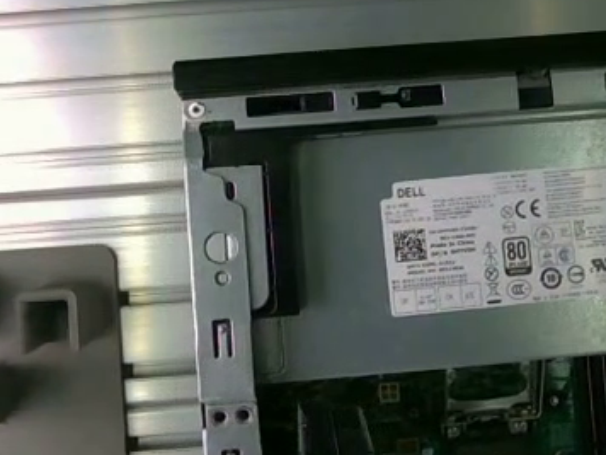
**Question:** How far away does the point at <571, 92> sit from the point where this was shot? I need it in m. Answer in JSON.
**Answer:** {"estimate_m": 0.208}

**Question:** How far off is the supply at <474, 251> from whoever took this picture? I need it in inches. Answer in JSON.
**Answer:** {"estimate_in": 8.6}

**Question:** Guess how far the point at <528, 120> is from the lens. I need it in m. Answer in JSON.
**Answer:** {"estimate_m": 0.216}

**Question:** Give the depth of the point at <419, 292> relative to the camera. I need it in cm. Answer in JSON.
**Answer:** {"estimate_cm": 21.8}

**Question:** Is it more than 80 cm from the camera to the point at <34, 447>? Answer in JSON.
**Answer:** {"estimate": false}

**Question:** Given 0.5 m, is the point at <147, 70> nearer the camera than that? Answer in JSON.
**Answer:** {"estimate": true}

